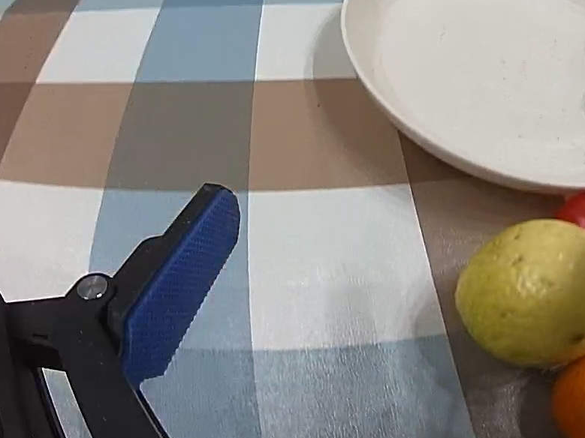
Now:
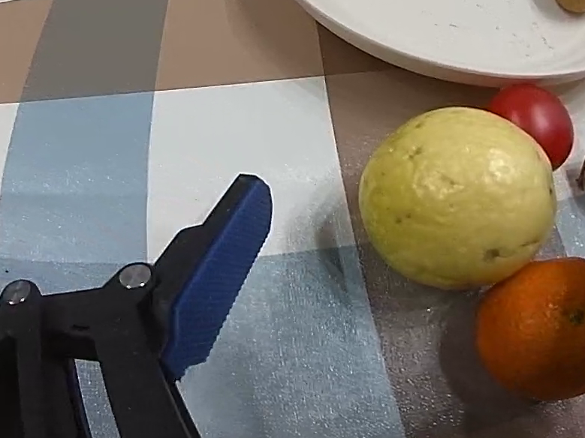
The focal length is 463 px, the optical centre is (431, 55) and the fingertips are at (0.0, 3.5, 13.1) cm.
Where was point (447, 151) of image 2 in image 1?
[545, 258]
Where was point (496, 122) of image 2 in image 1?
[579, 232]
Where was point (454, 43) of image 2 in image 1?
[522, 153]
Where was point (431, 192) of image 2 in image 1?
[533, 292]
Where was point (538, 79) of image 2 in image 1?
out of view
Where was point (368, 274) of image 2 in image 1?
[458, 358]
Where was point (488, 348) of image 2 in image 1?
[564, 413]
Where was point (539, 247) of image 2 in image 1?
out of view
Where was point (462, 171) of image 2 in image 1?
[557, 275]
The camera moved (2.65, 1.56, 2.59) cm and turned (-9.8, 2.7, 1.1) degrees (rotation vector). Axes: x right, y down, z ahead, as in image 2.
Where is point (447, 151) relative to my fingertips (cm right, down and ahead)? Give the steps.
Match in image 1: (545, 258)
Lens distortion: too large to triangulate
Depth ≈ 12.3 cm
Right of the camera = (x - centre x) · depth / focal length = (447 - 431) · 12.3 / 463 = 0.4 cm
Down from the camera = (y - centre y) · depth / focal length = (151 - 55) · 12.3 / 463 = 2.6 cm
From the fingertips = (right, down, depth) - fingertips = (0.4, 2.6, 12.3) - (0.0, 3.5, 13.1) = (0.4, -0.9, -0.8) cm
Is that point where the fingertips would close? maybe
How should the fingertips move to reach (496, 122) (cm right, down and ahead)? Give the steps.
Match in image 1: (579, 232)
Lens distortion: too large to triangulate
Depth ≈ 13.2 cm
Right of the camera = (x - centre x) · depth / focal length = (496 - 431) · 13.2 / 463 = 1.9 cm
Down from the camera = (y - centre y) · depth / focal length = (122 - 55) · 13.2 / 463 = 1.9 cm
From the fingertips = (right, down, depth) - fingertips = (1.9, 1.9, 13.2) - (0.0, 3.5, 13.1) = (1.9, -1.6, 0.1) cm
Is that point where the fingertips would close? maybe
